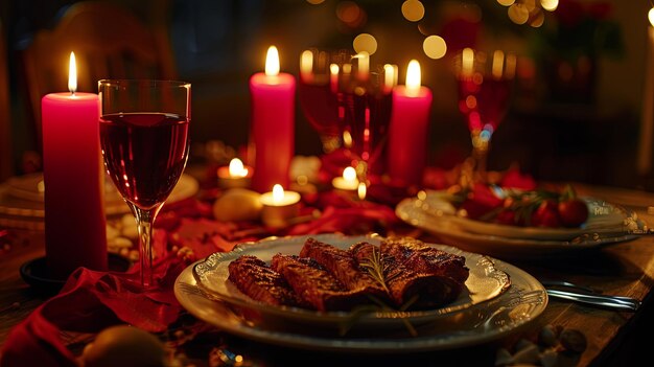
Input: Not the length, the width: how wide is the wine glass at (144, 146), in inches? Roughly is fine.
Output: 3in.
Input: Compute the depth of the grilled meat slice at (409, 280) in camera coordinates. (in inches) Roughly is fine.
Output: 36in.
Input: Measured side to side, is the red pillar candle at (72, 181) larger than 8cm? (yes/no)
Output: No.
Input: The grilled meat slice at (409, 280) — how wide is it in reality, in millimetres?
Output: 30mm.
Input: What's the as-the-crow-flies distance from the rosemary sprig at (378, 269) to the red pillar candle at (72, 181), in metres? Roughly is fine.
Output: 0.31m.
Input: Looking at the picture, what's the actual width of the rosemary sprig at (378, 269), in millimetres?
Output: 17mm.
